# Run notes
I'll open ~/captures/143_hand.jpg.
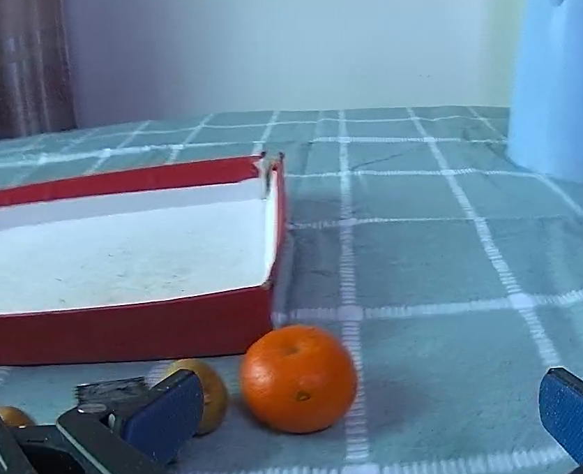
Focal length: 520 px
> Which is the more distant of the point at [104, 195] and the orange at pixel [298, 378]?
The point at [104, 195] is farther.
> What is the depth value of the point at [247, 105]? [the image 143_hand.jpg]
The depth is 1266 millimeters.
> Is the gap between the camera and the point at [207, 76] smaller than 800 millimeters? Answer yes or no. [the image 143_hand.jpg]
No
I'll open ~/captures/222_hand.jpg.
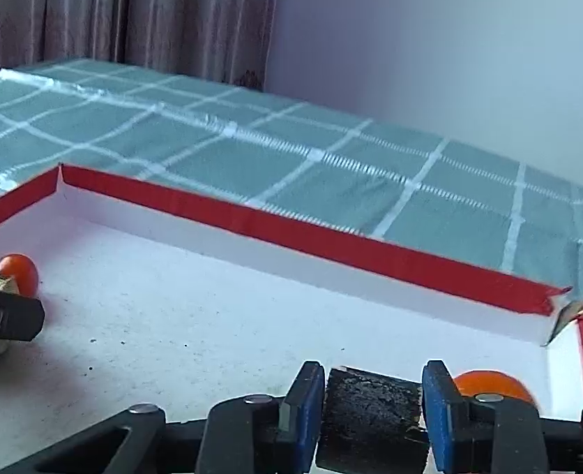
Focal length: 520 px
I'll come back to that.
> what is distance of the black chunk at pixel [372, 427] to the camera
Its depth is about 127 millimeters.
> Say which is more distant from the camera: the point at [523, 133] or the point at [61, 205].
It would be the point at [523, 133].
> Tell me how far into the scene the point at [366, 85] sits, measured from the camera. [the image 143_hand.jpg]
I'd estimate 1153 millimeters.
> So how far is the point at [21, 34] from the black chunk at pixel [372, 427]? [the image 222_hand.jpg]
My estimate is 1024 millimeters.
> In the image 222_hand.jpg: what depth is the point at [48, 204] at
Its depth is about 312 millimeters.
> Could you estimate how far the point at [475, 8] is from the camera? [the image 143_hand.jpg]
I'd estimate 990 millimeters.
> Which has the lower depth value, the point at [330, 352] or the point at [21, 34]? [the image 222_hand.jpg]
That's the point at [330, 352].
